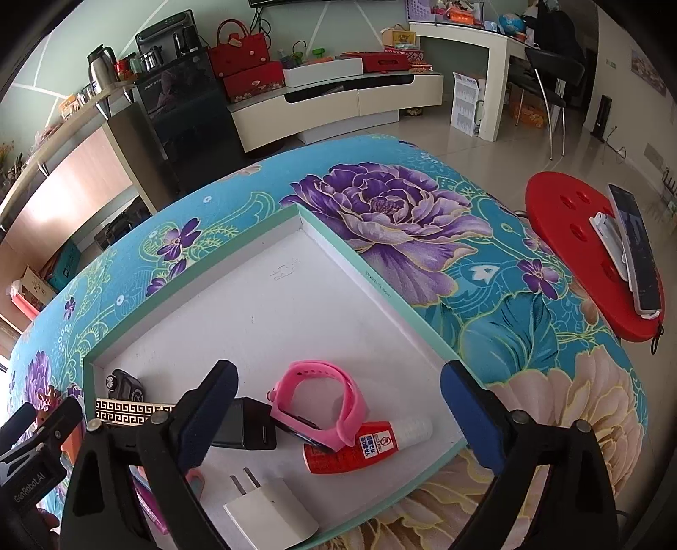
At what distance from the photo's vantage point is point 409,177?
0.280 metres

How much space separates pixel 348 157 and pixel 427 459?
345mm

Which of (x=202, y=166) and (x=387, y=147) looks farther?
(x=202, y=166)

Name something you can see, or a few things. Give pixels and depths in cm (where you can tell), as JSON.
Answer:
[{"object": "white plug", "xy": [271, 516]}, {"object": "red bottle", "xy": [360, 449], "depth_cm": 12.4}, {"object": "pink band", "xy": [313, 402]}]

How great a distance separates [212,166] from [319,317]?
1176 mm

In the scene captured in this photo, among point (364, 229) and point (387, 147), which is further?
point (387, 147)

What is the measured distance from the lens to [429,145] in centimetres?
117.9

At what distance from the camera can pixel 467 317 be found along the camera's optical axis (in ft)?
0.582

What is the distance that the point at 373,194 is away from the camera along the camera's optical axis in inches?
10.49

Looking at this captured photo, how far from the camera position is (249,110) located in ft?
3.015

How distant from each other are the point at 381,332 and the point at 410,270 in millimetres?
60

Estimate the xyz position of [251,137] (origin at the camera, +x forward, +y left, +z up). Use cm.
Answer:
(103.3, 40.7, 73.3)

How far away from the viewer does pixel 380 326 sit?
18.6cm

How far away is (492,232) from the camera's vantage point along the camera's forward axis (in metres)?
0.218

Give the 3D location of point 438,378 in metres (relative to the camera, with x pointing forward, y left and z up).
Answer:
(0.158, -0.068, -0.059)

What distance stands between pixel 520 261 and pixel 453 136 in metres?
1.475

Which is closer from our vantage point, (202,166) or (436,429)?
(436,429)

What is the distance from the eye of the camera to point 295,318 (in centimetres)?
19.9
